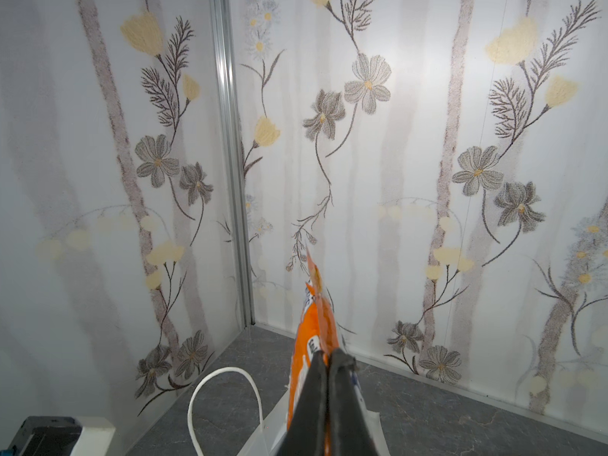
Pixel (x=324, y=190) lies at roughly 66.7 cm from the camera.
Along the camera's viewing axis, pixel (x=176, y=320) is 66.8 cm out.
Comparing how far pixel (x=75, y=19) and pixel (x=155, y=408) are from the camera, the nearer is pixel (x=75, y=19).
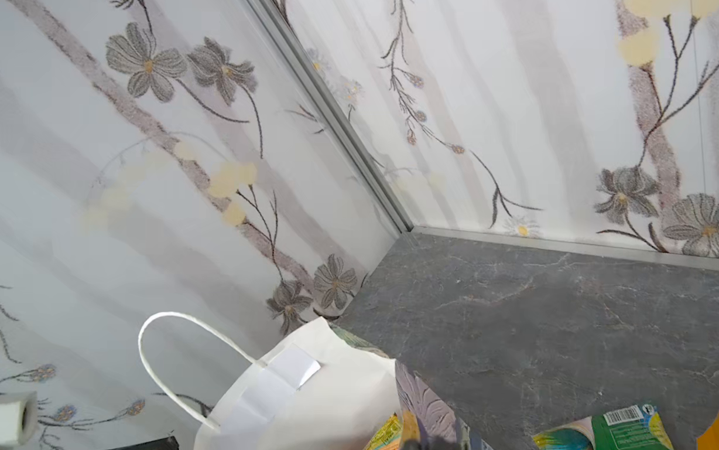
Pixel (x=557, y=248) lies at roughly 60.9 cm from the camera.
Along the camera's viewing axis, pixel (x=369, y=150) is 84.3 cm out.
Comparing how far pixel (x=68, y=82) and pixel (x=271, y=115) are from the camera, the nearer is pixel (x=68, y=82).
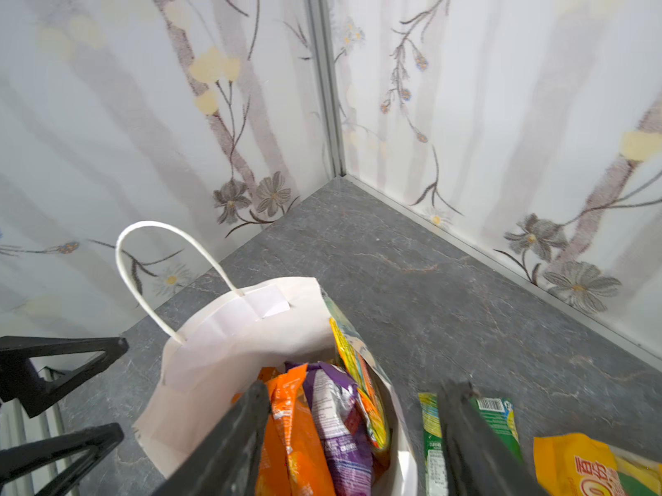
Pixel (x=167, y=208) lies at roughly 56.2 cm from the camera.
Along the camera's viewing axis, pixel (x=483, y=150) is 46.8 cm out.
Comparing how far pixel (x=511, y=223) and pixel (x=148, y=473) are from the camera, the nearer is pixel (x=148, y=473).
